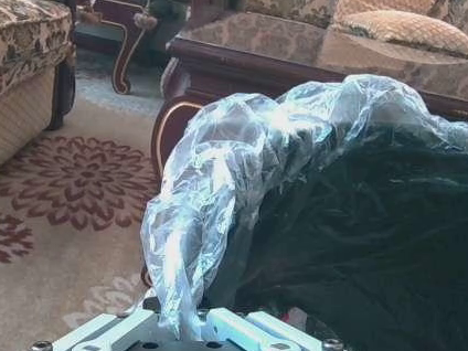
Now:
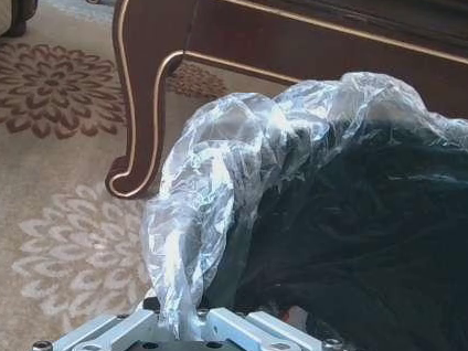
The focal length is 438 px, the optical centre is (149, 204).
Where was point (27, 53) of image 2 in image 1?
[64, 146]
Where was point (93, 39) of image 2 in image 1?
[123, 130]
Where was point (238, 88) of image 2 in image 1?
hidden
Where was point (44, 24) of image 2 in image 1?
[79, 117]
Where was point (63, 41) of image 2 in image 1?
[96, 133]
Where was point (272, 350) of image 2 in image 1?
moved
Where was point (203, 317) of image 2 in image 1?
moved
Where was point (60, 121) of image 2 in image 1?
[96, 213]
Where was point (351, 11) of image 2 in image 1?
hidden
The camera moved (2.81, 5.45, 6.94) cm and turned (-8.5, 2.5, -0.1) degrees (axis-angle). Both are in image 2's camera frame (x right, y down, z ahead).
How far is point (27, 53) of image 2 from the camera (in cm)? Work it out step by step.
Same point in image 1: (64, 146)
Lens distortion: small
Corrected for the turn = (64, 146) rotated by (8.5, -2.5, 0.1) degrees = (41, 77)
Disparity in y = 77 - 53 = 24 px
Pixels from centre = 77 - 204 = -127 px
Depth = (focal length * move down - pixels from centre * move ahead) / disparity = (438 * 5.45 - (-127) * 6.94) / 24 = (2387.1 - (-881.38)) / 24 = 3268.48 / 24 = 136.2 cm
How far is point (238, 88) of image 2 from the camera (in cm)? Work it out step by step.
Same point in image 1: hidden, so can't triangulate
Depth by eye ≈ 148.1 cm
